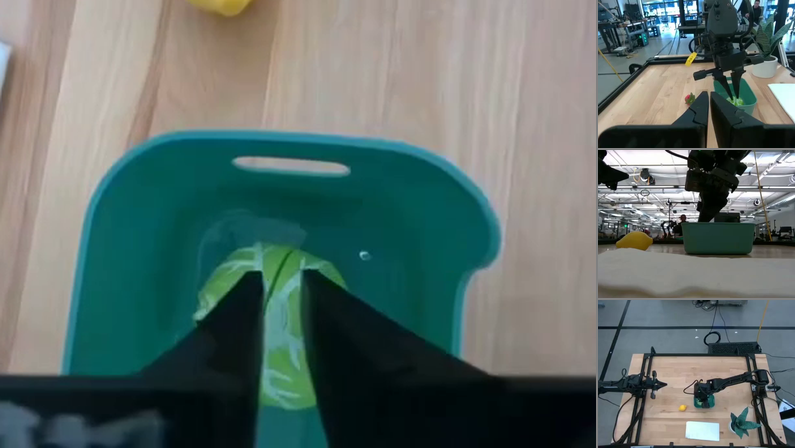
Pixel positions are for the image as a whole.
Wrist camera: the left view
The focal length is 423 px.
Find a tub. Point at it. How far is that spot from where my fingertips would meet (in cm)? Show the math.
Where the fingertips would meet: pixel (279, 287), depth ≈ 10.9 cm
Tub: pixel (133, 226), depth ≈ 12.7 cm
Forward = object depth - fingertip depth = 12.7 - 10.9 = 1.8 cm
Right of the fingertips ≈ -4.2 cm
Down from the fingertips ≈ -1.5 cm
Total distance = √(forward² + right² + down²) = √(1.8² + (-4.2)² + (-1.5)²) = 4.8 cm
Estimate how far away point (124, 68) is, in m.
0.184
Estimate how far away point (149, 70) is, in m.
0.181
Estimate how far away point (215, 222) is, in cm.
16.2
